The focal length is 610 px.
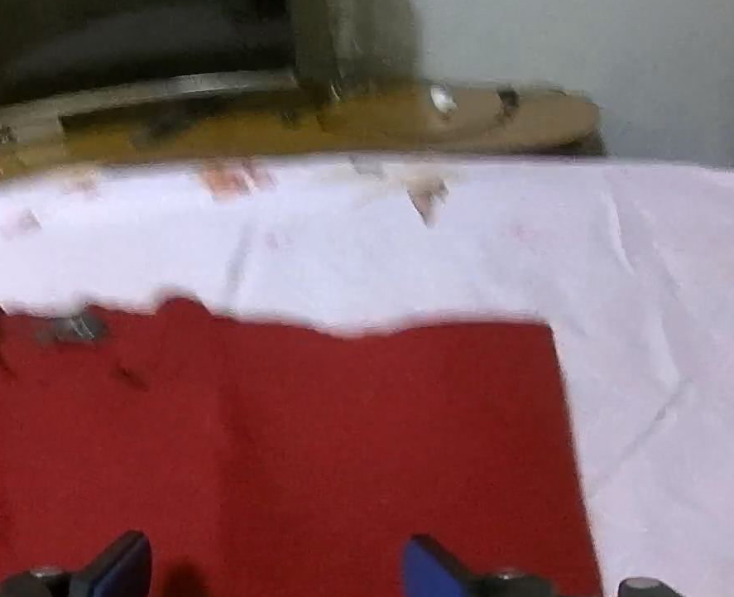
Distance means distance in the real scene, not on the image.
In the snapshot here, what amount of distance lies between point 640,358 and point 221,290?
21.9 cm

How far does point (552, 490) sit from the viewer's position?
0.182 m

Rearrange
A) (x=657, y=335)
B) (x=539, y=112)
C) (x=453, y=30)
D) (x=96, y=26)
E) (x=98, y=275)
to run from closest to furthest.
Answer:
(x=657, y=335) < (x=98, y=275) < (x=96, y=26) < (x=539, y=112) < (x=453, y=30)

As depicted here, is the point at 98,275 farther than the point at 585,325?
Yes

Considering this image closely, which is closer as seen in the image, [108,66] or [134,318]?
[134,318]

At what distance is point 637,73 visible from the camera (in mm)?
1054

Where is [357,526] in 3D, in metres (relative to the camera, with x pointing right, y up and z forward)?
(-0.002, -0.066, 0.171)

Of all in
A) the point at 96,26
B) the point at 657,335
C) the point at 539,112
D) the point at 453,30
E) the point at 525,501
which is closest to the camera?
the point at 525,501

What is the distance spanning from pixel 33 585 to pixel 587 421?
8.57 inches

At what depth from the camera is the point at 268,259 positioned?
1.166ft

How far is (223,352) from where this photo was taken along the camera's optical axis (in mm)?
254

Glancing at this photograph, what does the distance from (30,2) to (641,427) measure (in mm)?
957

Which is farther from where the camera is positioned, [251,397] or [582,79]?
[582,79]

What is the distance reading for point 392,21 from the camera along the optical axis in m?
1.032

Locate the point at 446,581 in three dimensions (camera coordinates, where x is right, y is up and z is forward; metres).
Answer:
(0.015, -0.049, 0.100)

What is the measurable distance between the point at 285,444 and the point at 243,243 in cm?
19.5

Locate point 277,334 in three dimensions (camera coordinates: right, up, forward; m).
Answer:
(-0.038, -0.015, 0.261)

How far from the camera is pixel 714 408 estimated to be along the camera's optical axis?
0.247m

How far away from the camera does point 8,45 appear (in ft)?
2.618

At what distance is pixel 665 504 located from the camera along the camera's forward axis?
0.202 metres

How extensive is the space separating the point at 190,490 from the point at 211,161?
637 millimetres

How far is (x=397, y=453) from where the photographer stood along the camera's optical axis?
7.66 inches

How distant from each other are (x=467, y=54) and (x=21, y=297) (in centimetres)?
94.5
